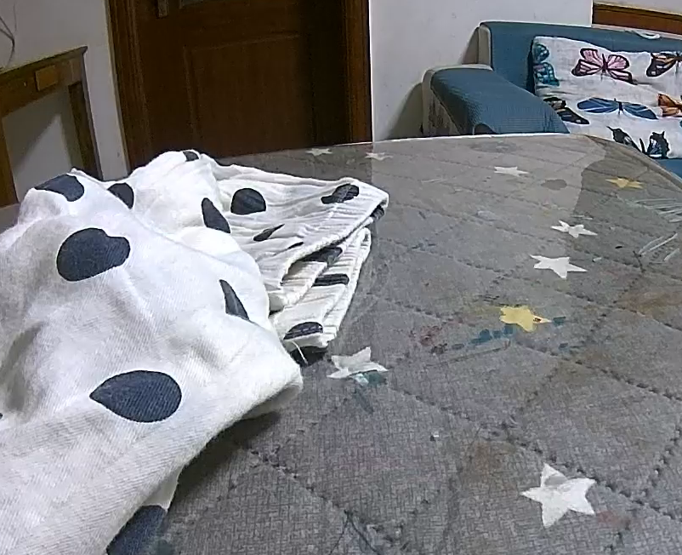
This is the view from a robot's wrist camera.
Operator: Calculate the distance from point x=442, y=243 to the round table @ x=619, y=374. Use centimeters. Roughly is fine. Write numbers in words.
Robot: fourteen centimetres
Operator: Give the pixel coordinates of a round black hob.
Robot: can't see any round black hob
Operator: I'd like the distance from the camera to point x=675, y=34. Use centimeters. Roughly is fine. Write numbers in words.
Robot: two hundred thirty-three centimetres
